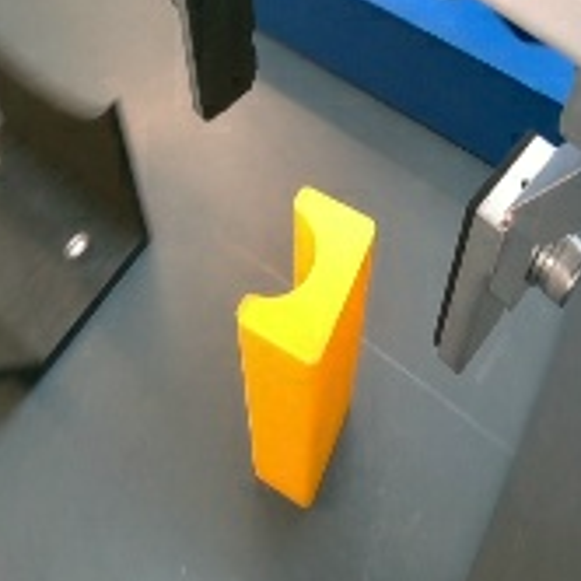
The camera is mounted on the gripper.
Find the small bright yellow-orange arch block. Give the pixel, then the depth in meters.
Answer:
<306, 348>, 0.165 meters
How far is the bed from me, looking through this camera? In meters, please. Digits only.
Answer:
Bed not found.
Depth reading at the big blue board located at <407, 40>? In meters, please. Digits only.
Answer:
0.323
